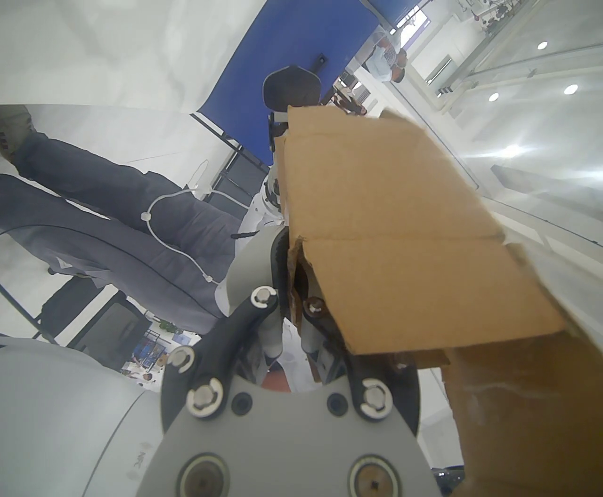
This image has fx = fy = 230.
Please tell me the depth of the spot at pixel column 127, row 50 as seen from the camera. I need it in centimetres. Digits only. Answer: 21.3
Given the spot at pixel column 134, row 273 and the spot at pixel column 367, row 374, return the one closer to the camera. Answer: spot at pixel column 367, row 374
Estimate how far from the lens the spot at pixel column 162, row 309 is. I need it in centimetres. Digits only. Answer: 66.6
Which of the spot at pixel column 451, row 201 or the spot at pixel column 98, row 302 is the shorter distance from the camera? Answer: spot at pixel column 451, row 201
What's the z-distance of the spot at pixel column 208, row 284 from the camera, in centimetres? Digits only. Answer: 70.3
